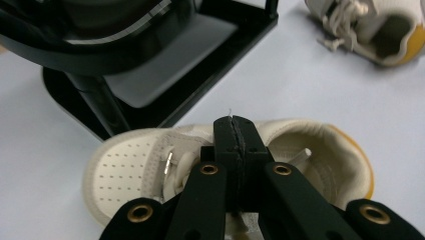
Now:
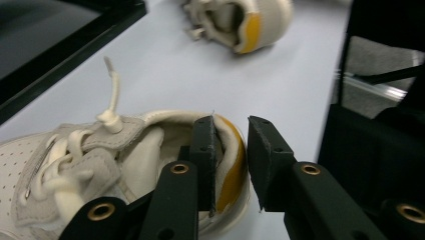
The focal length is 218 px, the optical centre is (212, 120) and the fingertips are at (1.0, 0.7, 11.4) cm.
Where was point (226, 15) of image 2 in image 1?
[374, 27]
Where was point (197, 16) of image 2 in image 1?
[341, 27]
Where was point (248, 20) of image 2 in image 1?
[412, 32]
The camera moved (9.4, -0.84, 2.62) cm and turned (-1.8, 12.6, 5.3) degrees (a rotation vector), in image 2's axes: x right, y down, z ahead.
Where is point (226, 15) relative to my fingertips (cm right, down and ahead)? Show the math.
Same point in image 1: (374, 27)
Lens distortion: small
Without the rotation = (374, 27) rotated by (1.8, -12.6, -5.3) degrees = (303, 19)
Disparity in x = 303 − 226 = 77 px
Pixels from centre = 303 − 212 = 91 px
Depth = (focal length × move right − pixels from centre × move ahead) / disparity = (218 × 9.4 − 91 × 2.62) / 77 = (2049.2 − 238.42) / 77 = 1810.78 / 77 = 23.5 cm
Right of the camera = (x − centre x) × depth / focal length = (226 − 212) × 23.5 / 218 = 1.5 cm
Down from the camera = (y − centre y) × depth / focal length = (15 − 120) × 23.5 / 218 = -11.3 cm
Offset = (right, down, depth) − fingertips = (1.5, -11.3, 23.5) − (1.0, 0.7, 11.4) = (0.5, -12.0, 12.1) cm
Between the fingers? no
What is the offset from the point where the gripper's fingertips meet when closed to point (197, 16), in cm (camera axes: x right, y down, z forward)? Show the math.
Same point in image 1: (341, 27)
Lens distortion: small
Without the rotation = (341, 27) rotated by (1.8, -12.6, -5.3) degrees = (276, 19)
Disparity in x = 276 − 197 = 79 px
Pixels from centre = 276 − 212 = 64 px
Depth = (focal length × move right − pixels from centre × move ahead) / disparity = (218 × 9.4 − 64 × 2.62) / 79 = (2049.2 − 167.68) / 79 = 1881.52 / 79 = 23.8 cm
Right of the camera = (x − centre x) × depth / focal length = (197 − 212) × 23.8 / 218 = -1.6 cm
Down from the camera = (y − centre y) × depth / focal length = (16 − 120) × 23.8 / 218 = -11.4 cm
Offset = (right, down, depth) − fingertips = (-1.6, -11.4, 23.8) − (1.0, 0.7, 11.4) = (-2.6, -12.1, 12.4) cm
Between the fingers? no
